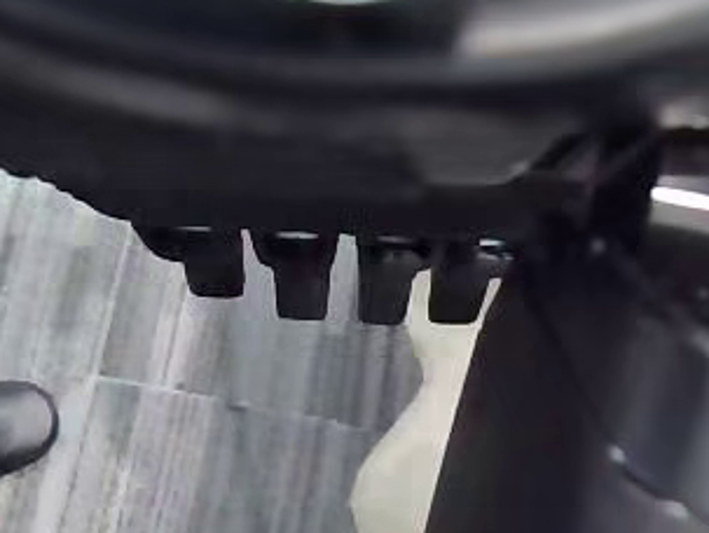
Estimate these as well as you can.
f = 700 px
(1) How far away from the viewer does the spot at pixel column 188, row 188 sit?
a) 47 mm
b) 32 mm
c) 69 mm
Solution: c) 69 mm
(2) Guess how far the spot at pixel column 478, row 506 is from the lens.
a) 34 mm
b) 136 mm
c) 69 mm
Solution: c) 69 mm
(3) Would you say the spot at pixel column 36, row 255 lies more than 350 mm from where the camera is?
a) No
b) Yes
Solution: b) Yes
(4) How far does the camera sit from the spot at pixel column 483, row 487?
a) 150 mm
b) 720 mm
c) 69 mm
d) 329 mm
Solution: c) 69 mm
(5) depth of the spot at pixel column 616, row 450
a) 26 mm
b) 52 mm
Solution: b) 52 mm
(6) Guess how far the spot at pixel column 279, row 106 is from the lens.
a) 88 mm
b) 55 mm
Solution: b) 55 mm
(7) Calculate the distance from the spot at pixel column 36, row 255 to the spot at pixel column 279, row 106.
a) 587 mm
b) 279 mm
c) 1235 mm
d) 132 mm
Solution: a) 587 mm
